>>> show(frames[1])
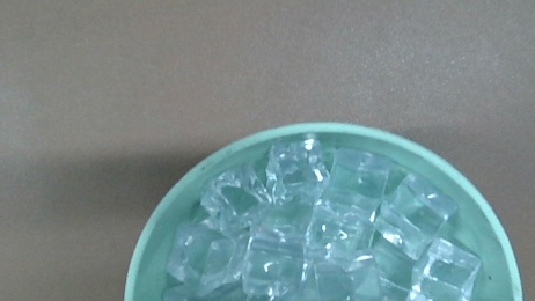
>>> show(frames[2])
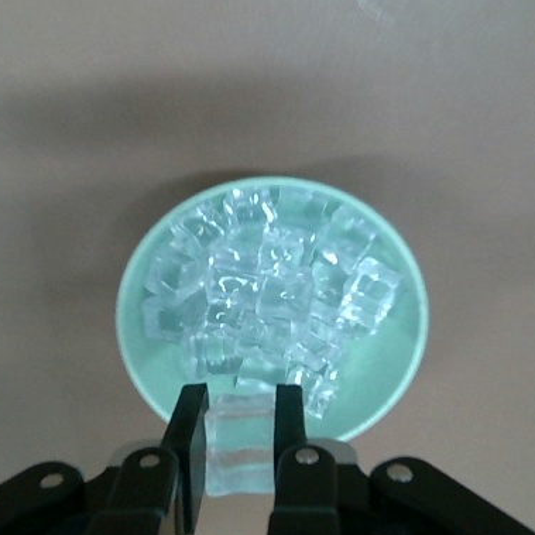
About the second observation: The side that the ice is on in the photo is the left.
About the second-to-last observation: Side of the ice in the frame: right.
